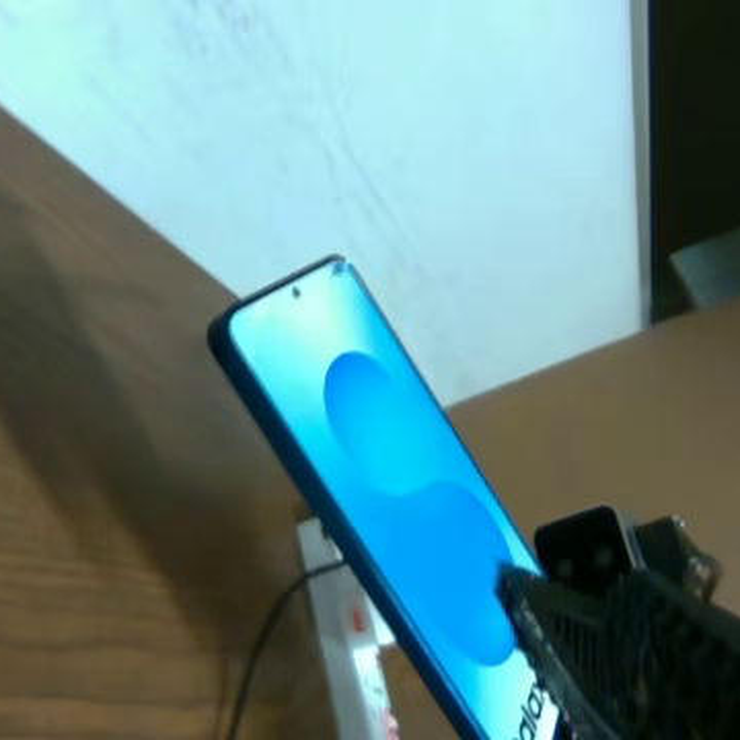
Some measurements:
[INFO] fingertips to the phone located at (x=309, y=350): 10.0 cm
